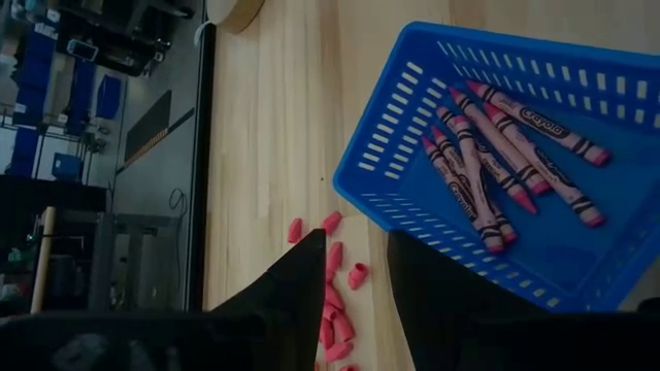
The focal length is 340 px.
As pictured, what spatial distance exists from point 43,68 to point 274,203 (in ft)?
14.896

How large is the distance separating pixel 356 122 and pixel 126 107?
5259mm

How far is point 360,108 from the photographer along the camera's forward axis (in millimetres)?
295

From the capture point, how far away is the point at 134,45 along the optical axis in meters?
3.519

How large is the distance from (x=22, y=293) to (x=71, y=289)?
0.326 meters

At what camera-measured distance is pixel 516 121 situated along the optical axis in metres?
0.195

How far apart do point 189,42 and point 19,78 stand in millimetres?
1852

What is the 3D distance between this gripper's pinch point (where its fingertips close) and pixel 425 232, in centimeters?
9.5

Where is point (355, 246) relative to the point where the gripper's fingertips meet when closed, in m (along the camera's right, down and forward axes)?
(0.009, 0.029, 0.167)

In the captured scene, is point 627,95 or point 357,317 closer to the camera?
point 627,95

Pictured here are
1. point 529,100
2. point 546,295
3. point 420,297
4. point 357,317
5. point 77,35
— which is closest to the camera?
point 420,297

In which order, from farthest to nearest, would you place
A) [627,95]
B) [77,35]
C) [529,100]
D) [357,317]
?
[77,35], [357,317], [529,100], [627,95]

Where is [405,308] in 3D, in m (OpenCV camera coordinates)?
(0.020, 0.032, 0.090)

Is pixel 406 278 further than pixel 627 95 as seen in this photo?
No

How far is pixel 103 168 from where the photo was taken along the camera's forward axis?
15.147 ft

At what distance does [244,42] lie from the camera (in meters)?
0.477

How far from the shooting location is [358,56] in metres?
0.307

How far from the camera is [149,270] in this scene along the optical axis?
9.987 feet

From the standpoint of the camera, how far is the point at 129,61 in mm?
3636

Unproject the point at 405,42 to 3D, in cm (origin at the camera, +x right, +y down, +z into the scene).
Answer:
(4.4, -8.7, 19.8)

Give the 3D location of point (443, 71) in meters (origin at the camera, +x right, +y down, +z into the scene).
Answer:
(0.073, -0.076, 0.216)

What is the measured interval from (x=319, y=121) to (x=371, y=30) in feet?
0.313

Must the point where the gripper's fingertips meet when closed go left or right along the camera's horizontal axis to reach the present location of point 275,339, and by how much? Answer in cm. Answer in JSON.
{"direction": "left", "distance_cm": 1.7}

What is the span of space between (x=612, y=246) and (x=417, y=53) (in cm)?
14.5

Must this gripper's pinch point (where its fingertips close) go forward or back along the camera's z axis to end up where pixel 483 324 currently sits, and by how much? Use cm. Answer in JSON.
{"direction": "back", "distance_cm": 5.4}

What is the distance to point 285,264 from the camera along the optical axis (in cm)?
7.8

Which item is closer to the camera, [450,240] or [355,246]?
[450,240]
